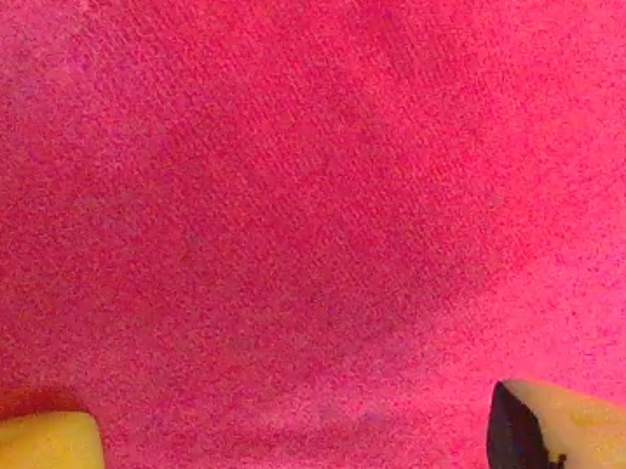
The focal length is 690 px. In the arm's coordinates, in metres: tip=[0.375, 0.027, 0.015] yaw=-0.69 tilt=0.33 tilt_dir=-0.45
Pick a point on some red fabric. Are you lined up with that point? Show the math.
Red fabric: at (244, 101)
Going straight down, the gripper lands at: (282, 417)
Offset right in the picture ≈ -0.004 m
Offset up in the picture ≈ 0.046 m
Picture right, in the arm's axes = (cos(yaw), sin(yaw)) = (cos(-0.69), sin(-0.69)) = (0.771, -0.637)
Picture up, in the arm's axes = (-sin(yaw), cos(yaw)) = (0.637, 0.771)
Move = offset right × picture right + offset up × picture up = -0.004 × (0.771, -0.637) + 0.046 × (0.637, 0.771) = (0.026, 0.038) m
New position = tip + move = (0.375, 0.027) + (0.026, 0.038) = (0.401, 0.065) m
Distance to move = √(0.026² + 0.038²) = 0.046 m
Lined up (within 0.02 m)? 0.046 ≥ 0.02, so no
